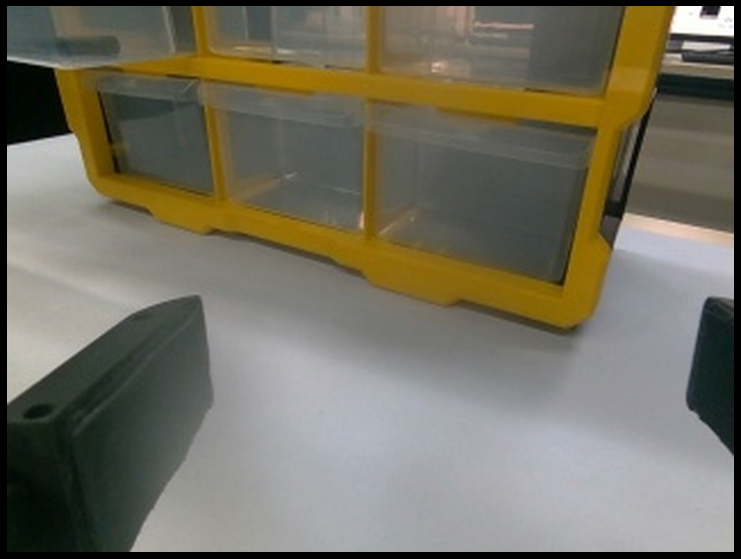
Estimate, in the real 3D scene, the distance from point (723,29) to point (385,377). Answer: 154.0 cm
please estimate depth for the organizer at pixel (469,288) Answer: 26.8 cm
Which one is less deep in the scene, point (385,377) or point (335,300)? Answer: point (385,377)
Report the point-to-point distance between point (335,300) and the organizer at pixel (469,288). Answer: 7.6 cm
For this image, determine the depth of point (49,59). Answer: 25.7 cm
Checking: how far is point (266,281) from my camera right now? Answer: 30.3 cm
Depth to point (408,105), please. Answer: 25.2 cm
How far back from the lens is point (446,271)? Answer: 27.2 cm
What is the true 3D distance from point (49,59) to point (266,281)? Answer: 15.6 cm
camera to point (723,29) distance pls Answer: 123.4 cm
